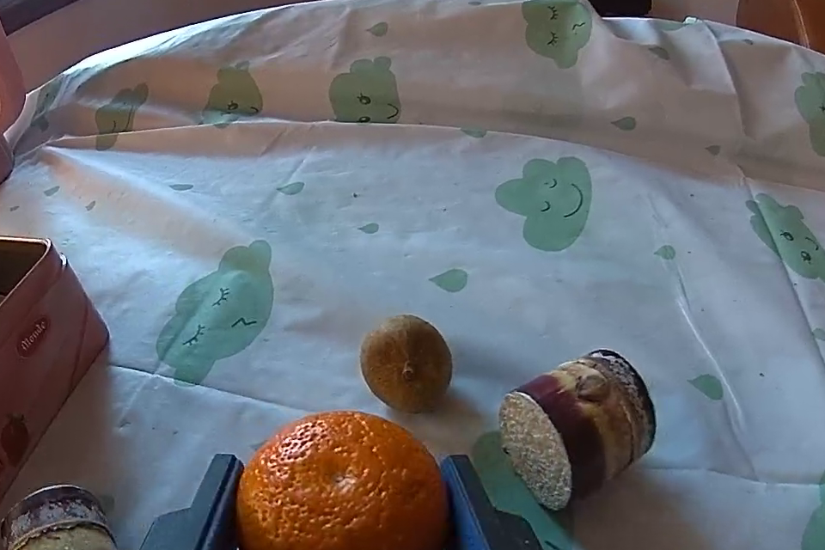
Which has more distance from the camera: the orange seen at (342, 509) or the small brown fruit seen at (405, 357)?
small brown fruit

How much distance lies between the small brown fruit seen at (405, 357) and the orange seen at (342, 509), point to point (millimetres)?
62

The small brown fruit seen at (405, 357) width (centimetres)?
2.5

